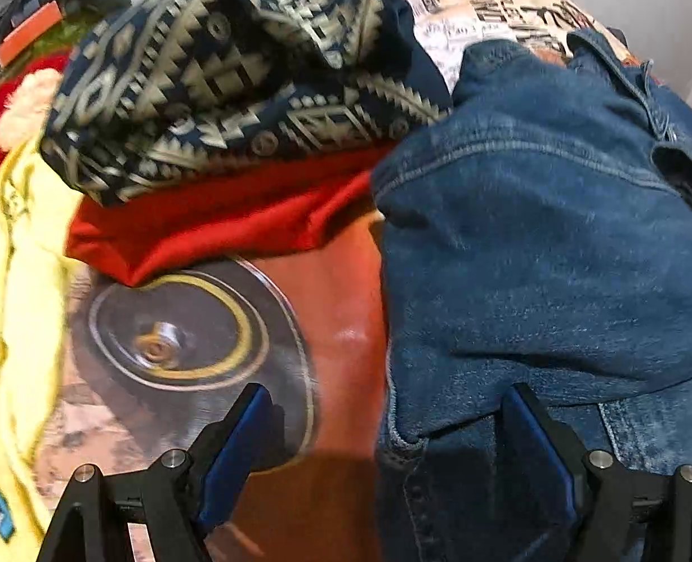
Measured in 3D, the distance from the blue denim garment located at (567, 250) to the printed bedspread located at (330, 329) is 4in.
Point (317, 560) and point (523, 380) are 4in apart.
The estimated depth of the blue denim garment located at (567, 250) from the camera is 4in.
The estimated distance from point (295, 360) to point (428, 298) is 3in.
From the lens, the printed bedspread located at (330, 329) is about 6in away.
Looking through the camera, point (634, 304) is about 4in away.
The distance between the camera and point (214, 187) comes out to 6in.
